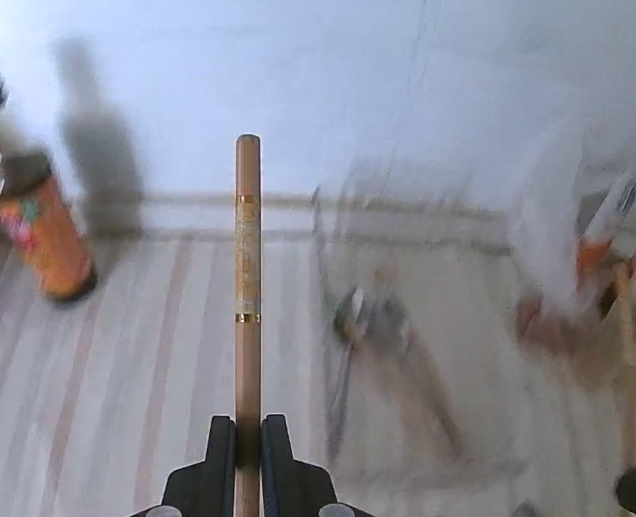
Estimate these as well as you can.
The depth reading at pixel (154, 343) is 401 mm.
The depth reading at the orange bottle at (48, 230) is 343 mm.
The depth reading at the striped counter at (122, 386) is 367 mm.
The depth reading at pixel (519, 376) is 420 mm.
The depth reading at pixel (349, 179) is 464 mm.
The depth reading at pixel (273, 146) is 428 mm.
